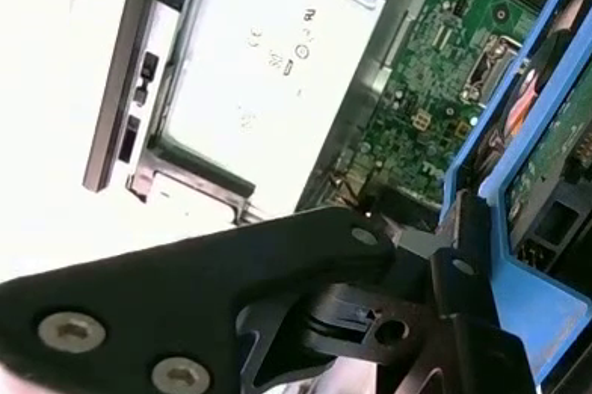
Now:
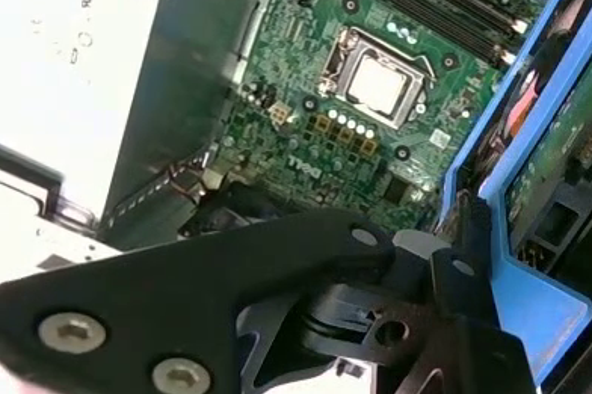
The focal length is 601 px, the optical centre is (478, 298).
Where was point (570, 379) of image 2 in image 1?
moved
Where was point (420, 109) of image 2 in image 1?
hidden
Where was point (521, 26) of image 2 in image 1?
out of view
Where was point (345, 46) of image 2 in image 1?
[492, 54]
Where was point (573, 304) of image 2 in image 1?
moved
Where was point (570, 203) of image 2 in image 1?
moved
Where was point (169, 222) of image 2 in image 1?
hidden
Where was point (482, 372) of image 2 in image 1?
on the gripper
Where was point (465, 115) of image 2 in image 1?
out of view
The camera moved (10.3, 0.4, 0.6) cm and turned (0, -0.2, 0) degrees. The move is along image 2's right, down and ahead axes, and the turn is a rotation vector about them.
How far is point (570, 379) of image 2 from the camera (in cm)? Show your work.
Same point in image 1: it moved, so can't triangulate
Estimated depth ≈ 13.5 cm
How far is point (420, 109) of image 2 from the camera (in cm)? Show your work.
Same point in image 1: hidden, so can't triangulate
Estimated depth ≈ 42.9 cm
